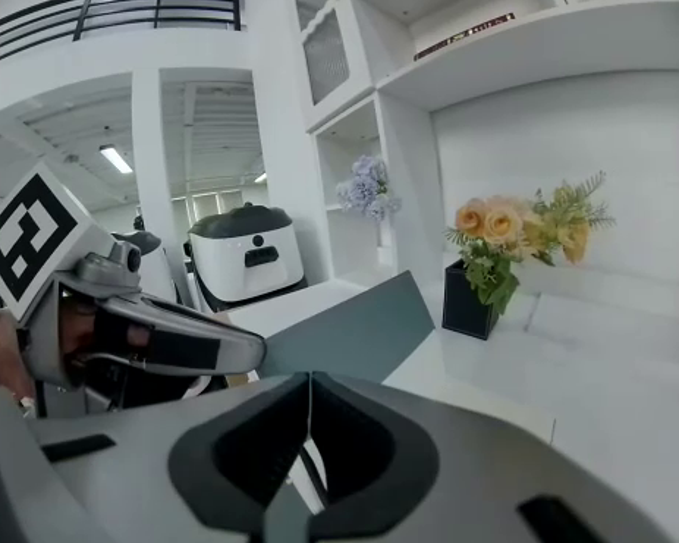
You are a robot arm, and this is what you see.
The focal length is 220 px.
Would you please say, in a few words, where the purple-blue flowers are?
In the white shelving unit
Distance from camera to the surface at column 414, row 272: does it exceed 300 mm? (yes/no)
yes
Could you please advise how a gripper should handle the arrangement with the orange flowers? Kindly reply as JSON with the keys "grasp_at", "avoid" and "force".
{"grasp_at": "the sides of the dark container", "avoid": "the petals and leaves", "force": "gentle but steady, keeping it upright"}
How far from the surface at column 414, row 272 is the surface at column 428, row 275 in millimeters?
77 mm
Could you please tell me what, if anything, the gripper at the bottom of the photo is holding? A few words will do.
Nothing that can be seen
